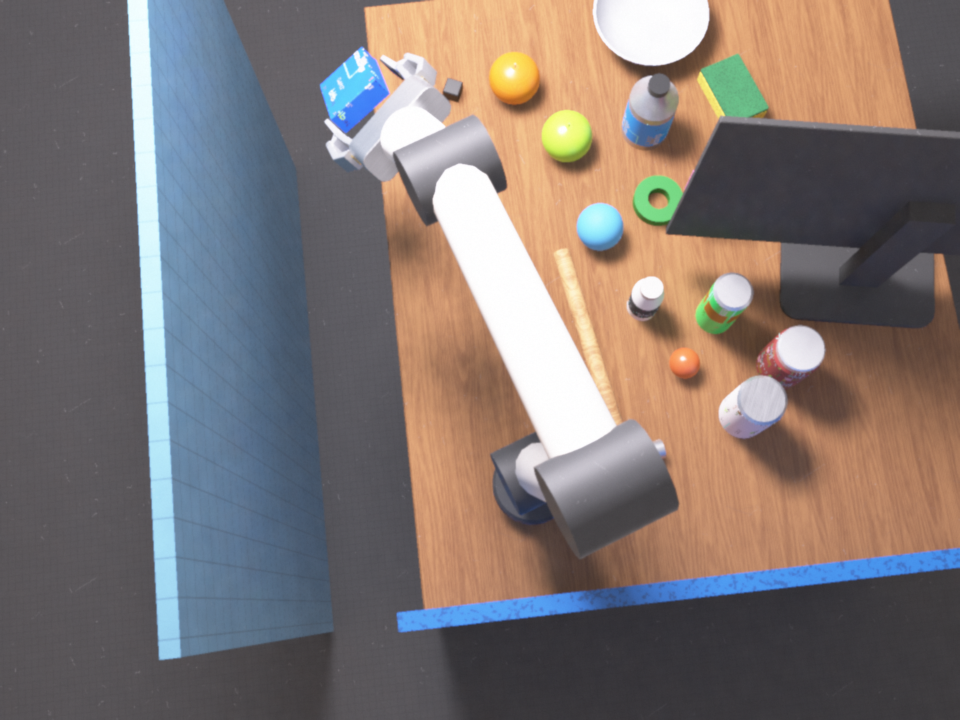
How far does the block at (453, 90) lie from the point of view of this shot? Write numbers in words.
One hundred sixty-four centimetres
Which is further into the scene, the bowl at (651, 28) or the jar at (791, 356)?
The bowl
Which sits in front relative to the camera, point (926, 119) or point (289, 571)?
Point (289, 571)
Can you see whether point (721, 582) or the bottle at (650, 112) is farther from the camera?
The bottle at (650, 112)
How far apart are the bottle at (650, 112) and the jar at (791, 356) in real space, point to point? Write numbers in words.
Thirty-nine centimetres
